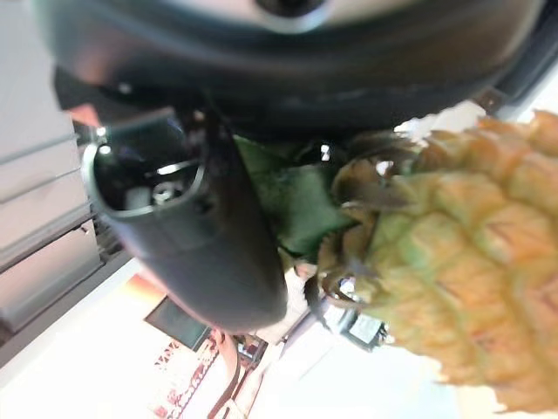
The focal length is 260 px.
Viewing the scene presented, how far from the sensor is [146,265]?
65 millimetres

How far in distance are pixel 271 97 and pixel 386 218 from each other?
4.7 centimetres

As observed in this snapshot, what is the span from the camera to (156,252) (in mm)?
60

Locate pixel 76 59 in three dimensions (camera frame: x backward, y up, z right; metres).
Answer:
(-0.052, 0.031, -0.039)

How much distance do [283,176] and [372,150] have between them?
0.027 metres

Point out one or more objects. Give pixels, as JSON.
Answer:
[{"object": "knobbly rind", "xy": [453, 288]}]

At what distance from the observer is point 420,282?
0.243 feet

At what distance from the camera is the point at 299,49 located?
0.048 metres

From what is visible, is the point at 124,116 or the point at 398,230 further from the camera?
the point at 398,230

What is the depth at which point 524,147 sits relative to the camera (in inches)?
3.06

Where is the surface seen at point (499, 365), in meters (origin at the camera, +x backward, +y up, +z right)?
(-0.071, -0.041, 0.061)

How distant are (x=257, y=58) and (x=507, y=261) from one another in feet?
0.254

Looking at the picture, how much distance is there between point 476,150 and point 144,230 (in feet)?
0.320

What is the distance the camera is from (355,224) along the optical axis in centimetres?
8.0

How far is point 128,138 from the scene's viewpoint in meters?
0.056

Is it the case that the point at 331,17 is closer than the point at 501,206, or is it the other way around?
the point at 331,17

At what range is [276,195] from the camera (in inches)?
3.19
